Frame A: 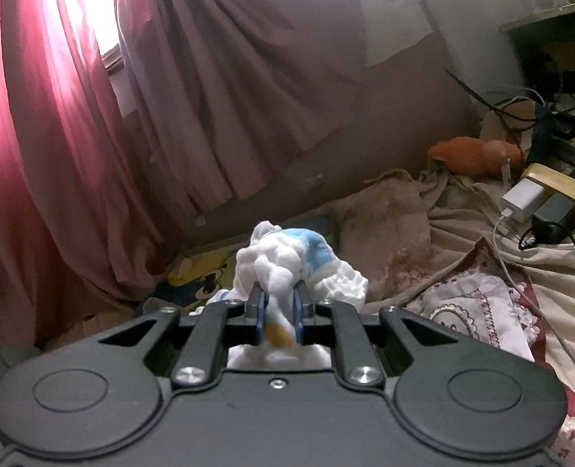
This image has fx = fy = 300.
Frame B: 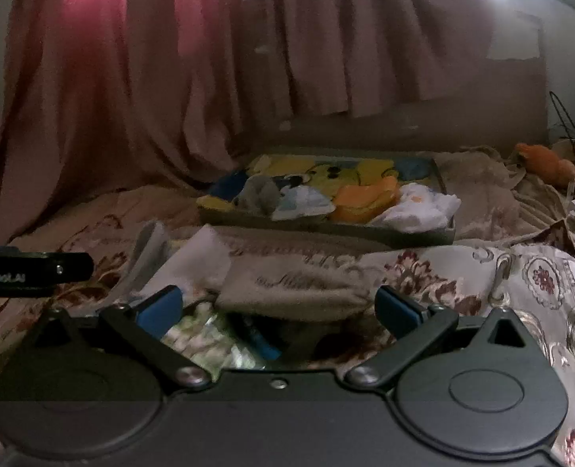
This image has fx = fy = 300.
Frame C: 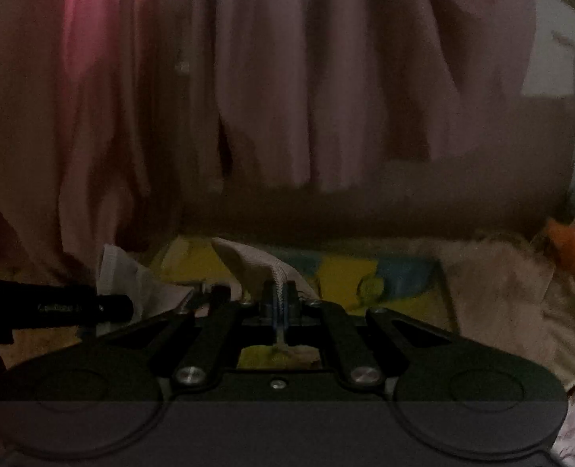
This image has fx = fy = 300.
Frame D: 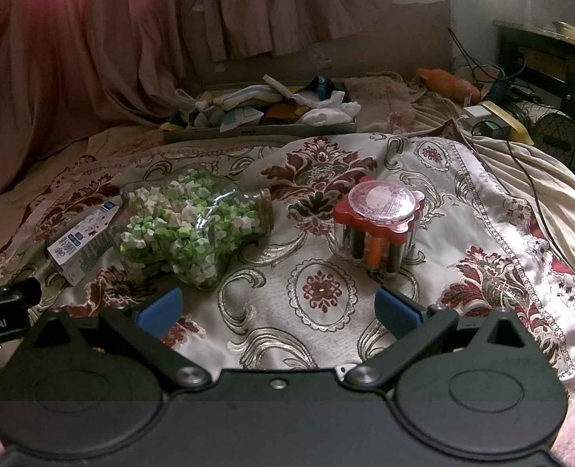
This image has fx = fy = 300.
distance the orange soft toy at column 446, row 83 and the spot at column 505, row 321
0.830 m
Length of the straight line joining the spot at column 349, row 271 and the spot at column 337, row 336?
0.079 m
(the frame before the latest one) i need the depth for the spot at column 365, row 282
0.300 m
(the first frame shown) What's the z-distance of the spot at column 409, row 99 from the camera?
0.533 m
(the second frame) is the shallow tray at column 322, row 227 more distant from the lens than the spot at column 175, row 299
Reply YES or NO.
YES
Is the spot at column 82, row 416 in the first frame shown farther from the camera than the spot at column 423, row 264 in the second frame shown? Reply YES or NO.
NO
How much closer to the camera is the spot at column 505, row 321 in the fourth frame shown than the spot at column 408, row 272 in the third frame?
0.225 m
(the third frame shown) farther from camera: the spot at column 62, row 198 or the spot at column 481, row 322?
the spot at column 62, row 198
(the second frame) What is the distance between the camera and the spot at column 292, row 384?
0.060 m
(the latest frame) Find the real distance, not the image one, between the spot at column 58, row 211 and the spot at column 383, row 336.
0.539 m
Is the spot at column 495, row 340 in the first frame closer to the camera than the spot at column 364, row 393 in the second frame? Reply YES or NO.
NO
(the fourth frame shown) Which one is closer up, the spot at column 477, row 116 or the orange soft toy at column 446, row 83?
the spot at column 477, row 116
